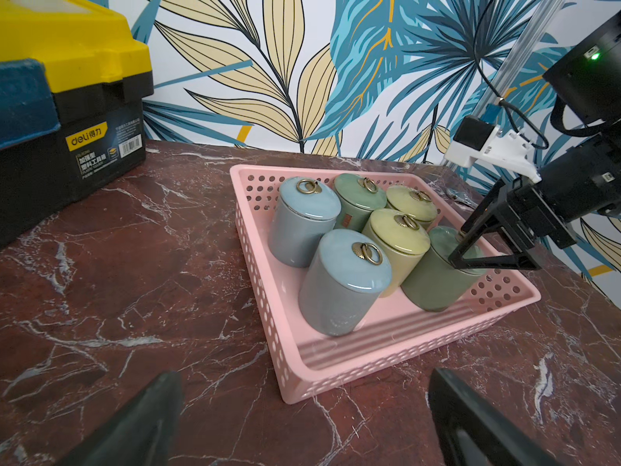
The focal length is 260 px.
three-part end effector move to the yellow toolbox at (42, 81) (centimetres; use signs: + is right and down and forward): -23.0, -9.5, 19.7
gap fingertips the light blue tea canister at (347, 277) (centimetres): 15.5
estimated depth of the pink basket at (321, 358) (centimetres): 27.5
gripper lateral delta to the pink basket (centimetres; count right as positive): 1.8
